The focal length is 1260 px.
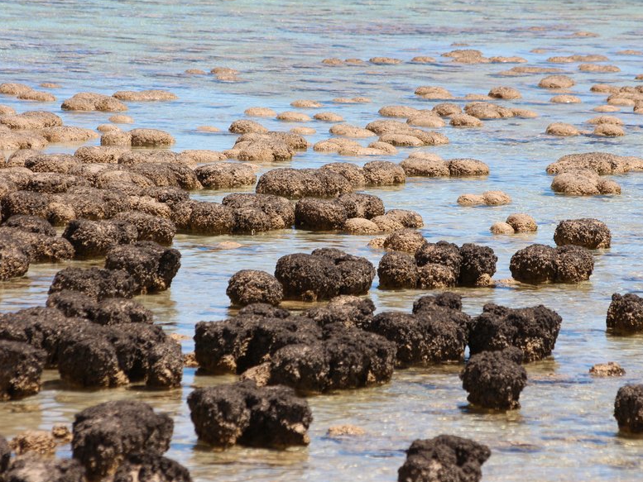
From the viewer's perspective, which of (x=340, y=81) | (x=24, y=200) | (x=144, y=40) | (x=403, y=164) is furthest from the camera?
(x=144, y=40)

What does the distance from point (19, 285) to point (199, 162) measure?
24.0 ft

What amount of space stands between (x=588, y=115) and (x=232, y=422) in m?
20.7

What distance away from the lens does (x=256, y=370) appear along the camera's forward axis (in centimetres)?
953

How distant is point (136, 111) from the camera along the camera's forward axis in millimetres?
25986

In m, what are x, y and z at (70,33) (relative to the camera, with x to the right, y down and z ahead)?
(-8.65, -7.16, 43.66)

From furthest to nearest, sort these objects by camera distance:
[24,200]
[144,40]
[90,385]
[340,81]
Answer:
[144,40] → [340,81] → [24,200] → [90,385]

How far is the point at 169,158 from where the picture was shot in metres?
19.0

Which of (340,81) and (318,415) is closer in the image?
(318,415)

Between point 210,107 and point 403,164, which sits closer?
point 403,164

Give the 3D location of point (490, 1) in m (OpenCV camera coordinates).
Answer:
(8.72, -12.39, 64.78)

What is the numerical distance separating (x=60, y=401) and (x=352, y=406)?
211 centimetres

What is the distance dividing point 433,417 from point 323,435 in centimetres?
92

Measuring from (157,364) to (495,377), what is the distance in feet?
8.21

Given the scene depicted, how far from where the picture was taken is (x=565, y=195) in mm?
18490

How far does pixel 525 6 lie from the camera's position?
6280 cm

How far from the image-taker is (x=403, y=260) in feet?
42.3

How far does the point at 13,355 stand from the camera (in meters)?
9.06

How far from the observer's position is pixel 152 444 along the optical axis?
25.5ft

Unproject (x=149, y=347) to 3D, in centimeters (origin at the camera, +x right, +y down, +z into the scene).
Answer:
(-130, 81, 953)

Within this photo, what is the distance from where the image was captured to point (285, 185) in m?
17.4

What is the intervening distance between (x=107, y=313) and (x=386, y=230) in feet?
18.8
